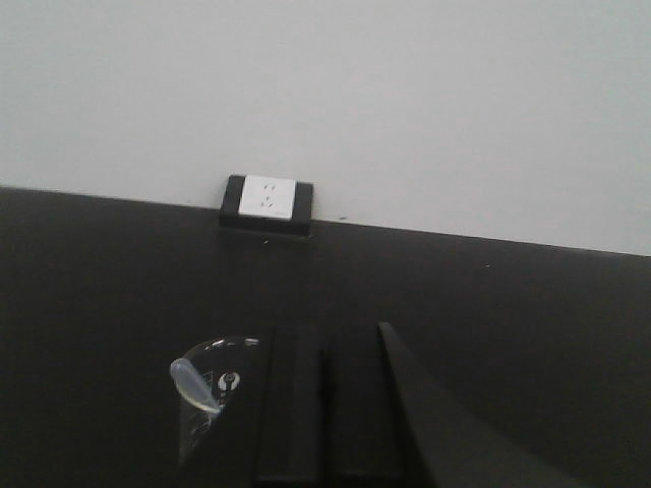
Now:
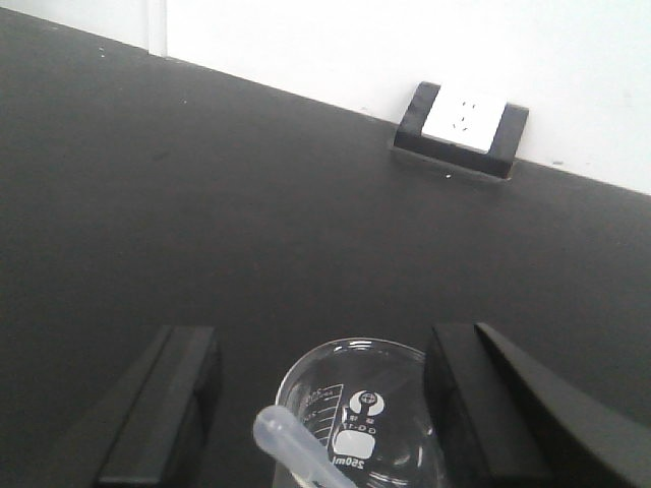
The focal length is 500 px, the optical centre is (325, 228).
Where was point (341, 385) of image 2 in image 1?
[211, 372]
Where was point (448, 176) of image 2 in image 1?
[265, 242]
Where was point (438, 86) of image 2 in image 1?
[244, 177]
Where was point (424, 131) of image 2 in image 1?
[240, 212]
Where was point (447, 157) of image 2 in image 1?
[262, 228]
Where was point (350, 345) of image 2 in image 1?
[213, 344]
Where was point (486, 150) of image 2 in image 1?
[289, 218]
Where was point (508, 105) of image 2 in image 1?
[298, 183]
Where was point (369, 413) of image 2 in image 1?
[231, 388]
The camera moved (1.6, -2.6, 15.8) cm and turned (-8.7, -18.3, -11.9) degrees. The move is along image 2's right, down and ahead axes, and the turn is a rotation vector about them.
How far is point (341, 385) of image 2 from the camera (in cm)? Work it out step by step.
Same point in image 1: (211, 372)
Lens distortion: small
Without the rotation = (211, 372) rotated by (8.7, 18.3, 11.9) degrees = (355, 281)
Shift in y = 281 − 385 = -104 px
Pixels from centre = 281 − 228 = 53 px
Depth = (focal length × move down − pixels from centre × move ahead) / shift = (500 × (-2.6) − 53 × 15.8) / (-104) = (-1300 − 837.4) / (-104) = -2137.4 / (-104) = 20.6 cm
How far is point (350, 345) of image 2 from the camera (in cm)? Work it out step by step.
Same point in image 1: (213, 344)
Lens distortion: small
Without the rotation = (213, 344) rotated by (8.7, 18.3, 11.9) degrees = (362, 256)
Shift in y = 256 − 345 = -89 px
Pixels from centre = 256 − 228 = 28 px
Depth = (focal length × move down − pixels from centre × move ahead) / shift = (500 × (-2.6) − 28 × 15.8) / (-89) = (-1300 − 442.4) / (-89) = -1742.4 / (-89) = 19.6 cm
